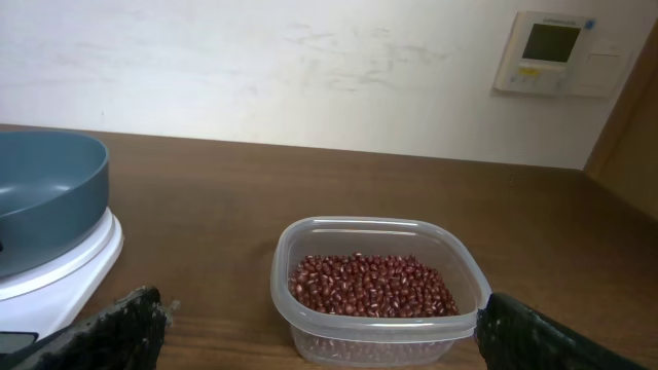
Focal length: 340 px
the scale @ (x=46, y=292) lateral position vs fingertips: Left by 222 mm
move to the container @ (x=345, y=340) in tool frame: Right by 13 mm, then down by 123 mm, then forward by 93 mm
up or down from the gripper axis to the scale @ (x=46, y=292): Down
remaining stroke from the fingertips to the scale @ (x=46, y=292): 129 mm
